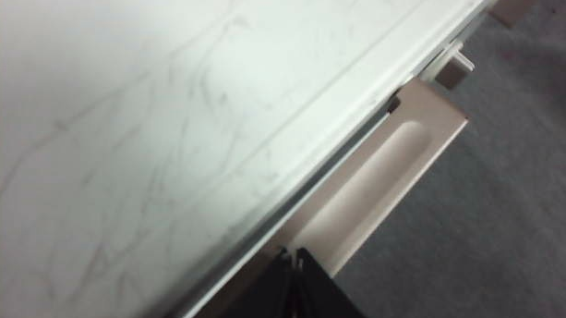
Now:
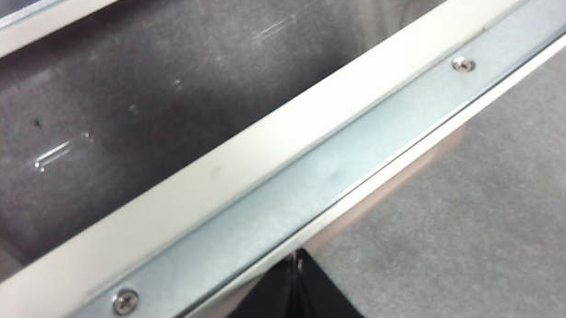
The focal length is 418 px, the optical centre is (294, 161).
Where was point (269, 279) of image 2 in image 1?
on the gripper
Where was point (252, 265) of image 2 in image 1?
moved
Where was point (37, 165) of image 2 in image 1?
out of view
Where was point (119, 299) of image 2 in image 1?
out of view
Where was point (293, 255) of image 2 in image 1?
on the gripper
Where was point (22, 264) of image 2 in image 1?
out of view
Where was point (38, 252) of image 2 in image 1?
out of view
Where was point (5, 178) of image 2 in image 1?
out of view
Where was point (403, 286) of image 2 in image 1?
out of view
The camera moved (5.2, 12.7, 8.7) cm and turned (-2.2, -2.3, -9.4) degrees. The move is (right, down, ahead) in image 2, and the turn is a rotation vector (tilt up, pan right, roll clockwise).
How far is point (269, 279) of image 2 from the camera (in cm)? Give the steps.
Match in image 1: it moves with the camera, so can't triangulate
Estimated depth ≈ 9.9 cm
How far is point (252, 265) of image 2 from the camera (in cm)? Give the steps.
Match in image 1: it moved, so can't triangulate
Estimated depth ≈ 10.3 cm
